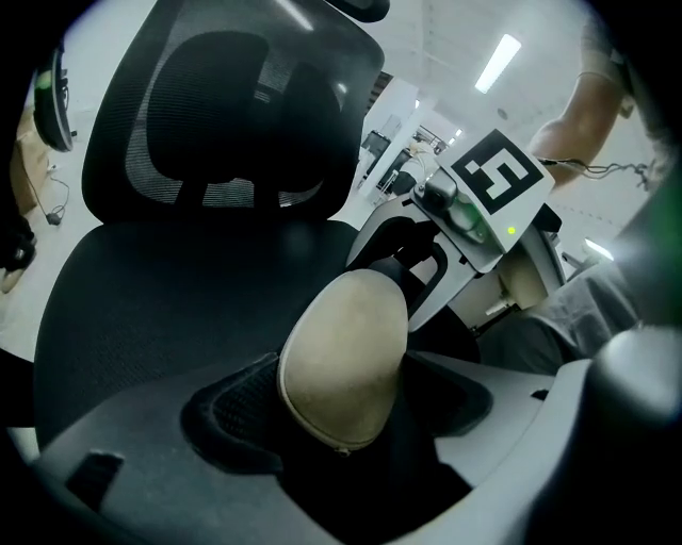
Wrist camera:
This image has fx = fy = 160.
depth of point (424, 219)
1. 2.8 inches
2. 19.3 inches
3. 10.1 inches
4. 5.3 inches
4
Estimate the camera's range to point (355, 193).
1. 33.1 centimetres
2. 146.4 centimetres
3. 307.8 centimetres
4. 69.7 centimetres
3
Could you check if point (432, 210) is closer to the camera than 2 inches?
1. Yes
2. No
2
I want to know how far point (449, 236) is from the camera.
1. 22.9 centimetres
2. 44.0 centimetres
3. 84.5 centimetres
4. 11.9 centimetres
4
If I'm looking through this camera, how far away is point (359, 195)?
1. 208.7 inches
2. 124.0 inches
2
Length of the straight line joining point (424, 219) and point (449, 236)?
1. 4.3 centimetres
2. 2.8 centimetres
2
